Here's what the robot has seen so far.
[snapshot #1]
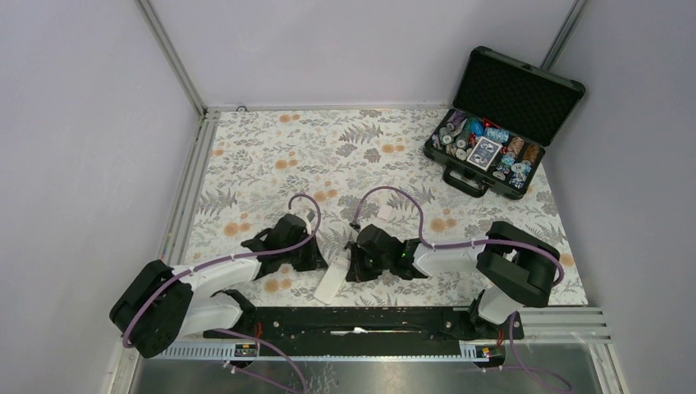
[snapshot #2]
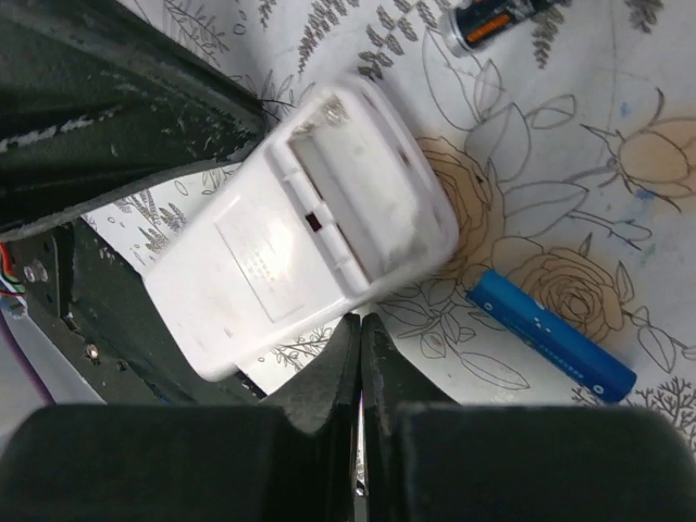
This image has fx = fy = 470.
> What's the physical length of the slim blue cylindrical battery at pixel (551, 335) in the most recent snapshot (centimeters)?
Somewhere around 4.2 cm.
